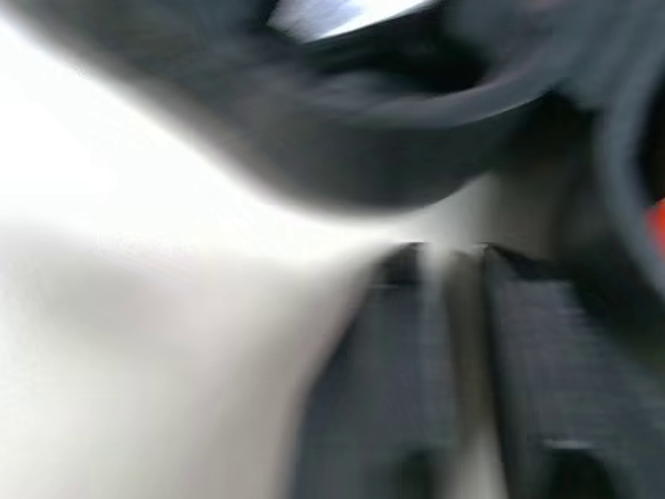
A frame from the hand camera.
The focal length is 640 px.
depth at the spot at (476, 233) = 4 inches
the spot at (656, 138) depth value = 4 inches
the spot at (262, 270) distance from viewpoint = 4 inches
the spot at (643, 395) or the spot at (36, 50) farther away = the spot at (36, 50)
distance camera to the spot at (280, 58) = 4 inches
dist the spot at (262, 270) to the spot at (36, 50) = 2 inches
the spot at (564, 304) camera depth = 3 inches
